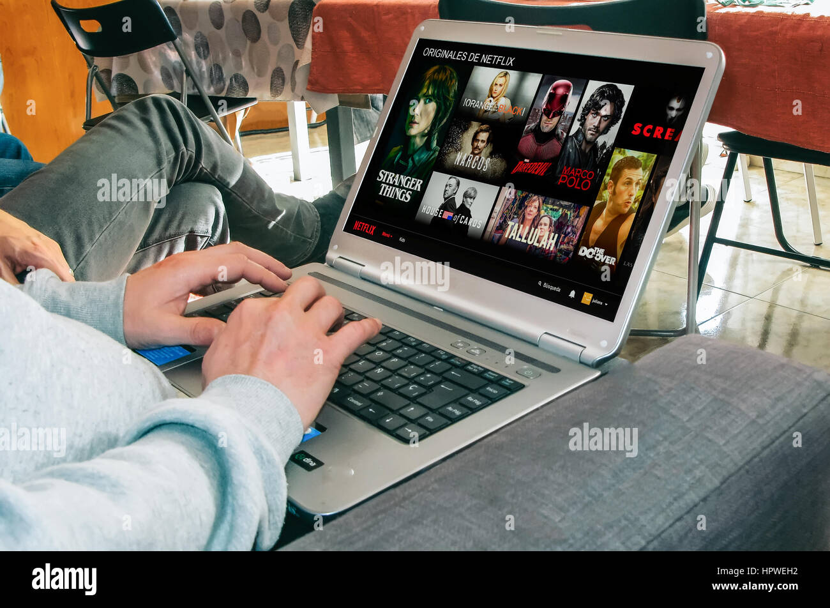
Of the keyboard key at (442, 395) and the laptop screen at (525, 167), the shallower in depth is the keyboard key.
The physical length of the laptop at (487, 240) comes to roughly 469 millimeters.
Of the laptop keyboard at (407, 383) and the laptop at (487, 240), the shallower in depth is the laptop keyboard.
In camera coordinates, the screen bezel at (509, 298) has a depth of 820 millimeters.
